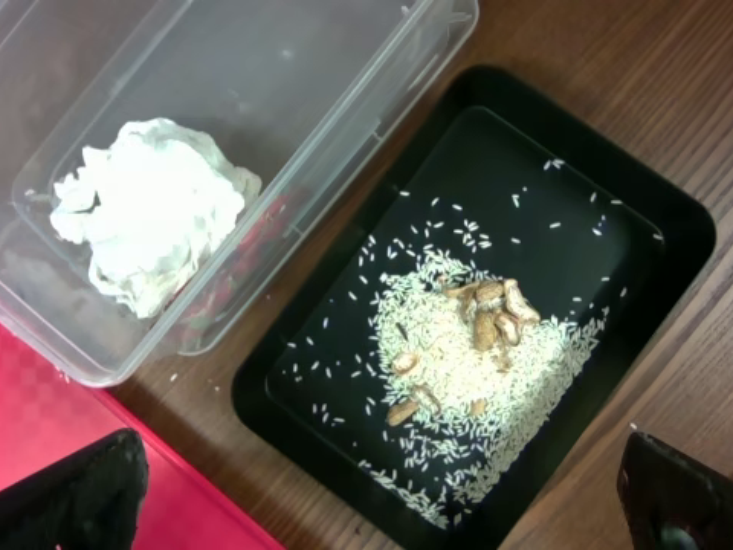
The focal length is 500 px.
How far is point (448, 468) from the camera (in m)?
0.326
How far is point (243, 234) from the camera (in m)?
0.245
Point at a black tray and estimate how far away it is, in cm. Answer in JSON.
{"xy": [497, 130], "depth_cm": 33.7}
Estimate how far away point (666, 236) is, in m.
0.324
